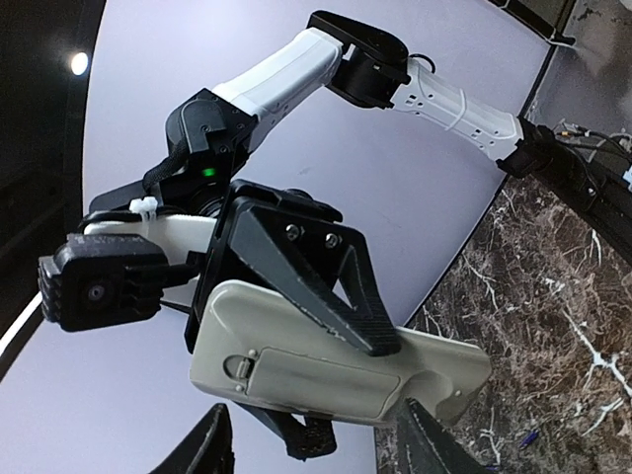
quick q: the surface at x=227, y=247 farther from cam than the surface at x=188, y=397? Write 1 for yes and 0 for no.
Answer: 0
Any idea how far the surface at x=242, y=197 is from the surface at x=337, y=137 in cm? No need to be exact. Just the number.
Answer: 57
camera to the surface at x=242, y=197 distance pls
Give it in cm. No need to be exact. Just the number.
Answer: 15
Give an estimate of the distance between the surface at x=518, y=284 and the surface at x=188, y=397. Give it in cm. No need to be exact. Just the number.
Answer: 76
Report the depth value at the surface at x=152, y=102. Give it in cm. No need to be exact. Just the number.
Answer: 64
